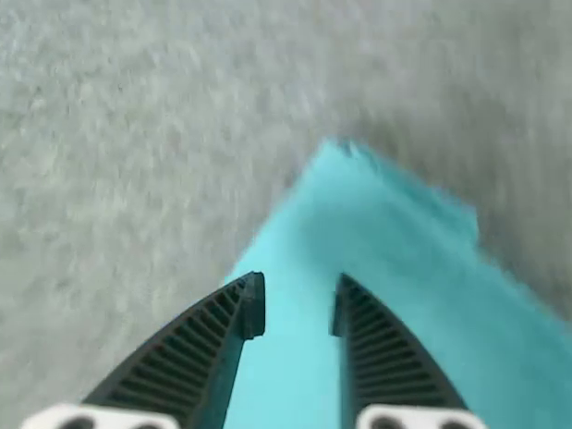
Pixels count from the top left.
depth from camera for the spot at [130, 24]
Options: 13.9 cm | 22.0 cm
22.0 cm
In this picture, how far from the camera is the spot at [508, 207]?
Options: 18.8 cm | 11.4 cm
18.8 cm
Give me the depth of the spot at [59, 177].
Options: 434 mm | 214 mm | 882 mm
214 mm
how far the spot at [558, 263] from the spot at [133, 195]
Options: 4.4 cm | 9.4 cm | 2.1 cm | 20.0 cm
20.0 cm
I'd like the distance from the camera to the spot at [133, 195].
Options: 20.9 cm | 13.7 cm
20.9 cm
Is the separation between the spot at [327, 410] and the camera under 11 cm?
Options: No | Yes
No
